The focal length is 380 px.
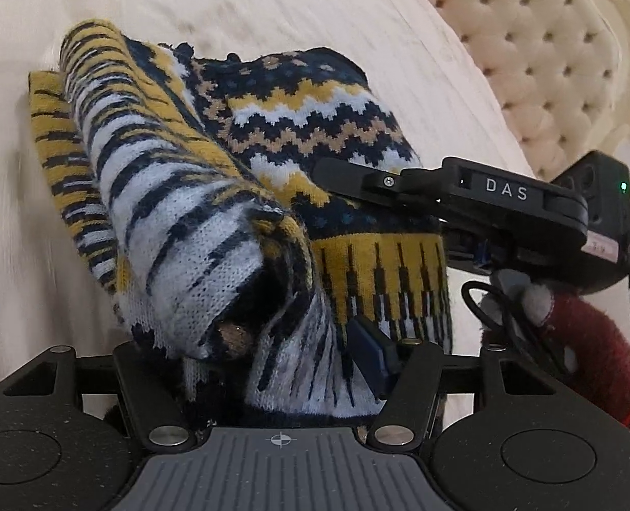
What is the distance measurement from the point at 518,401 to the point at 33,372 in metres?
0.111

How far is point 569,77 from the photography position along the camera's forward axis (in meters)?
0.974

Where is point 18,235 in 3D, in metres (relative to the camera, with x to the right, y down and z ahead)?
(-0.102, -0.006, 0.103)

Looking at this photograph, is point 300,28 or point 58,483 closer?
point 58,483

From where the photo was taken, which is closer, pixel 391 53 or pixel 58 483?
pixel 58 483

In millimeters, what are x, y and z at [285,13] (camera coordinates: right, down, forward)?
(-24, -230, 311)

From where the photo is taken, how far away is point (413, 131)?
19.60 inches

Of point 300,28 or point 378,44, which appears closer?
point 300,28

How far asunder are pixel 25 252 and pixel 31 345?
0.033 metres

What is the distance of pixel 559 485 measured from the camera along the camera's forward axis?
0.147ft

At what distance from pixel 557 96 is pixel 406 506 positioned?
1.403 meters

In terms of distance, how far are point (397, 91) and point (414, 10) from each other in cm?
41.8

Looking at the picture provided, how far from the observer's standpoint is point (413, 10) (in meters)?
0.730

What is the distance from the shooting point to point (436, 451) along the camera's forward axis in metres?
0.058

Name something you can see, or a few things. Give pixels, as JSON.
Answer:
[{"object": "knit", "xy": [234, 182]}]

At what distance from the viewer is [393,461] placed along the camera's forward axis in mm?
57

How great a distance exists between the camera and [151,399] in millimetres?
70

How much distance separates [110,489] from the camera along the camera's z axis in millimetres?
44
